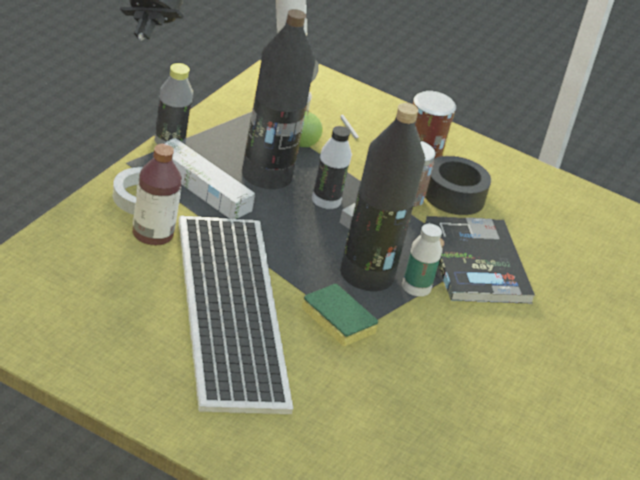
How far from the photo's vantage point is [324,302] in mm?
2246

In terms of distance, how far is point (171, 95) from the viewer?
2.486 meters

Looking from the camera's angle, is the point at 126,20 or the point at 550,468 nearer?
the point at 550,468

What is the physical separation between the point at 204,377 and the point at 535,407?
19.28 inches

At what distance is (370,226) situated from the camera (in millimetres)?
2259

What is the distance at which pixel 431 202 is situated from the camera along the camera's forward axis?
8.367ft

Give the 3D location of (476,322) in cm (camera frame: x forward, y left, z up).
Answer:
(231.4, -24.3, -12.8)

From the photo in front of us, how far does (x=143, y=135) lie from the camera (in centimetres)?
398.1

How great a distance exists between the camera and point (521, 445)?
210.7 cm

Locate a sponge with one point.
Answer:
(339, 314)

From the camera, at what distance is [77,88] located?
4110mm

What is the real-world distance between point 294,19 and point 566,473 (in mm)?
820

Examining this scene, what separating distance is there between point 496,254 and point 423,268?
0.183m

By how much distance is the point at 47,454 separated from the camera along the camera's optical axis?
2.999 meters

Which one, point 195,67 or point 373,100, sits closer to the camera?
point 373,100

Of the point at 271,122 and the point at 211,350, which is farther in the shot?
the point at 271,122

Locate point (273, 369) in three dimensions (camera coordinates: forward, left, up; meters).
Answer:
(2.116, 0.066, -0.184)

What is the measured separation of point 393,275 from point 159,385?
1.481 feet
